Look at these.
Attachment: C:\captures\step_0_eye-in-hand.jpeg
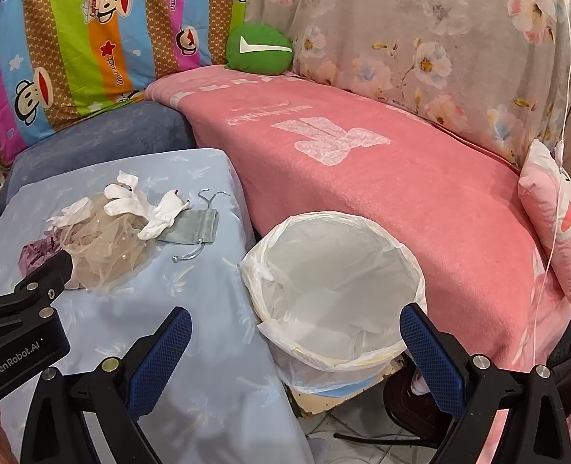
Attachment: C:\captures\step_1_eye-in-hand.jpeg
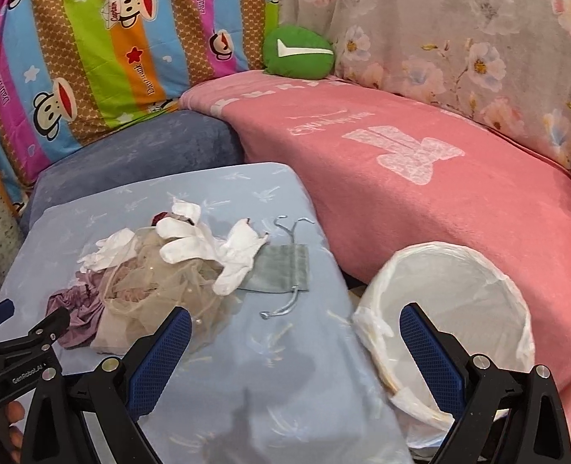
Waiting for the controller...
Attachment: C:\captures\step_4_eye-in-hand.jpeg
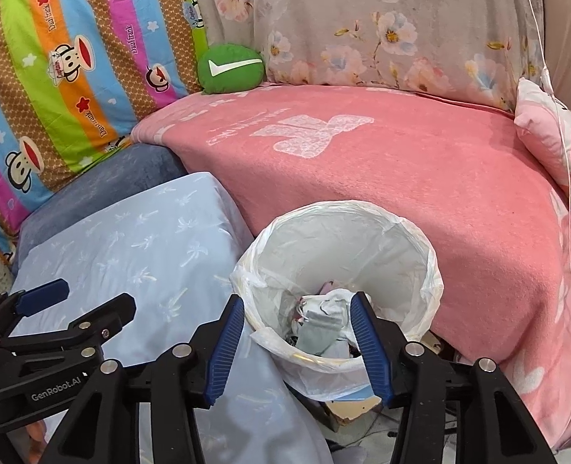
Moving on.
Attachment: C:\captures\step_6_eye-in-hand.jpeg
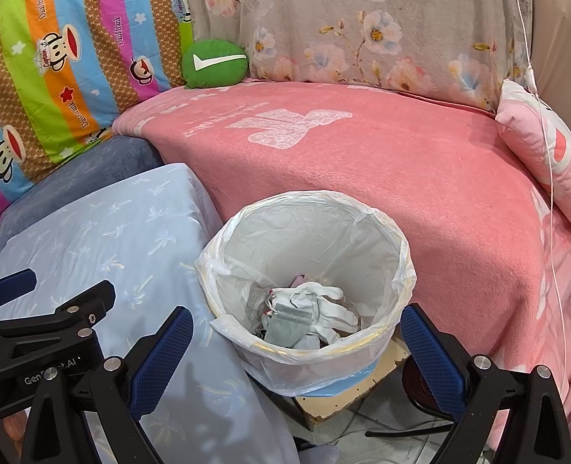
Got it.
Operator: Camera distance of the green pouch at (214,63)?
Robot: 1.061m
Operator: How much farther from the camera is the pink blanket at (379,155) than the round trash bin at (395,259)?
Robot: 0.123m
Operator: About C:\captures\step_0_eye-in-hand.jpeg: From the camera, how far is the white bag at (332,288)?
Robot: 0.500m
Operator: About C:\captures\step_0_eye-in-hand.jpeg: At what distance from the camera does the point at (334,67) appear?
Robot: 0.999m
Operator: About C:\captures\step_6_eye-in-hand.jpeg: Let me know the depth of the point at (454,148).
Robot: 0.425m
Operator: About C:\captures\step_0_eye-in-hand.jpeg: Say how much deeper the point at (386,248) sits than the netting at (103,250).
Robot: 0.116m
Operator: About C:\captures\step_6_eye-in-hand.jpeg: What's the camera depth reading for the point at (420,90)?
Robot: 0.726m
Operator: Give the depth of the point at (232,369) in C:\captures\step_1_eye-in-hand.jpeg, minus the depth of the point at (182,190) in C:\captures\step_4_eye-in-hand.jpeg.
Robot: -0.307m
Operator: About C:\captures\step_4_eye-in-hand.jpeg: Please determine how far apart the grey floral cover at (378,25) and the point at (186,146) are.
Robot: 0.782m
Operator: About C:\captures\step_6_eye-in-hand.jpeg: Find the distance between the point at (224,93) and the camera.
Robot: 0.921m
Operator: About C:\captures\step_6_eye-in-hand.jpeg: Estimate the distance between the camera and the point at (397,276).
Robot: 0.269m
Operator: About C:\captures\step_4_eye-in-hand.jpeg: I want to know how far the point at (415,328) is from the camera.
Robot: 0.216m
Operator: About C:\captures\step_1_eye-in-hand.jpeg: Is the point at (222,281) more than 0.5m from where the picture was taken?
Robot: no
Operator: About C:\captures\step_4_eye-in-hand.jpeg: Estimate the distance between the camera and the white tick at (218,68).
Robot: 1.090m
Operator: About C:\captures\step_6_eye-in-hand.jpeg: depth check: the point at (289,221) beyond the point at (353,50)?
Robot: no
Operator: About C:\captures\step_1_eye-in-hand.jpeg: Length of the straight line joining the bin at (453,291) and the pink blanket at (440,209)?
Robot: 0.132m
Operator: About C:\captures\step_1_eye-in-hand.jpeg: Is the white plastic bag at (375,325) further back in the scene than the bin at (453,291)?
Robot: no
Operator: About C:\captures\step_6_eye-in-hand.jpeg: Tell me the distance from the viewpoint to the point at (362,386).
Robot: 0.395m
